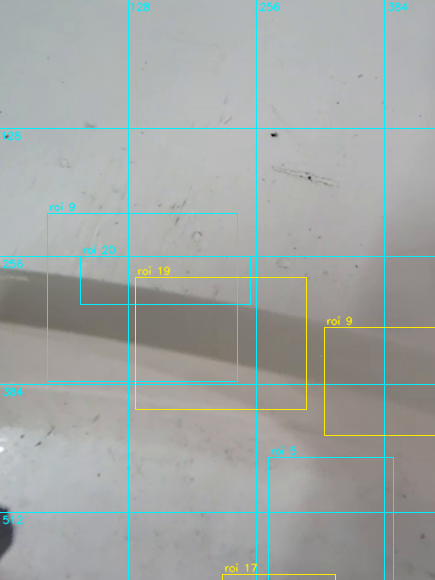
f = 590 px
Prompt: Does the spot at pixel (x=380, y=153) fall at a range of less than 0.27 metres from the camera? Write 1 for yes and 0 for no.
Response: 1

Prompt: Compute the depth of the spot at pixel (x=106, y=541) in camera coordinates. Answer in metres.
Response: It's about 0.17 metres away.

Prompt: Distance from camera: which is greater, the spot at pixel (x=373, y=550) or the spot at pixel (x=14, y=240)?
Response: It would be the spot at pixel (x=14, y=240).

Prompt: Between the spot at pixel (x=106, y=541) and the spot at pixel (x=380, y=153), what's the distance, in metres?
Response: Looks like 0.13 metres.

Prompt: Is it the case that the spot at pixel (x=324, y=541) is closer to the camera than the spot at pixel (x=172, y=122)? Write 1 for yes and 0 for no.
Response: 1

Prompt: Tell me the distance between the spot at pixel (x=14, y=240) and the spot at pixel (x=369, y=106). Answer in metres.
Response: Roughly 0.11 metres.

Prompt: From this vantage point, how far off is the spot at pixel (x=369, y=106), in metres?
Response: Around 0.17 metres.

